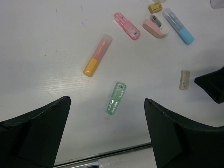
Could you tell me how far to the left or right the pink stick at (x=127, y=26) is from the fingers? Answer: 4.3 centimeters to the right
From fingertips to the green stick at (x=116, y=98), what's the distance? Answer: 19.8 centimeters
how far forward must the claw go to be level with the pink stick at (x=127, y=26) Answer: 26.3 centimeters
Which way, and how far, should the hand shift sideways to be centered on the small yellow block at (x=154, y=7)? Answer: 12.0 centimeters to the right
